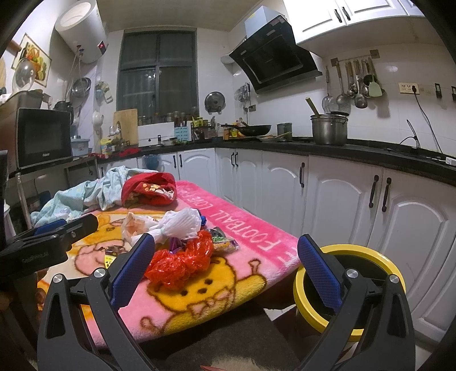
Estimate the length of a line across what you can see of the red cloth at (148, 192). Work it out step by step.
Physical size ≈ 11.6 cm
Edge pixels: (148, 172), (148, 204)
Apparent size = 204 - 172 = 32 px
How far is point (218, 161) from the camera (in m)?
1.875
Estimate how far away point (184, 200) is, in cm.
65.5
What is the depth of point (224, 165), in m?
1.740
